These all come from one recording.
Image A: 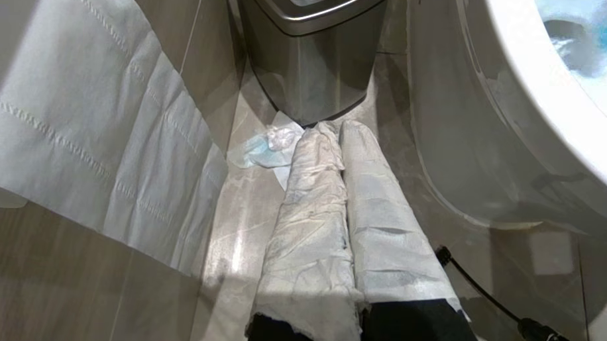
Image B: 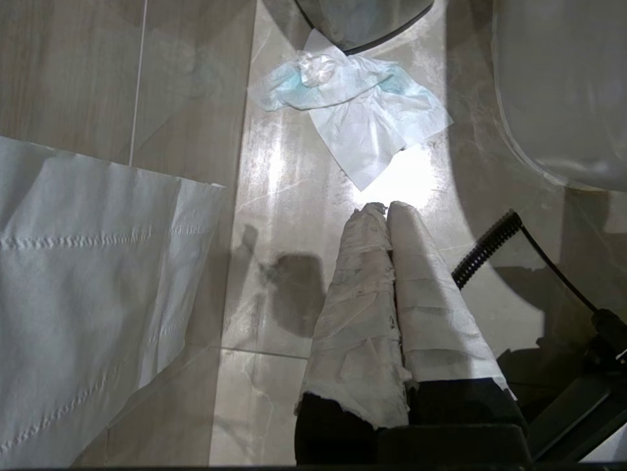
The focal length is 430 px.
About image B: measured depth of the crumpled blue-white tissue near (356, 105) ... 579 millimeters
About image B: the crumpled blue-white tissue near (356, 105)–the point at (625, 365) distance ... 442 millimeters
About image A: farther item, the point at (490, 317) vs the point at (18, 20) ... the point at (490, 317)
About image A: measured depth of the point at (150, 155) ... 235 millimeters
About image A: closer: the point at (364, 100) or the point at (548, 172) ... the point at (548, 172)
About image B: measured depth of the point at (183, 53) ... 401 millimeters
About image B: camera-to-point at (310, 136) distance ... 596 millimeters
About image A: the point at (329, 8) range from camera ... 523 millimeters
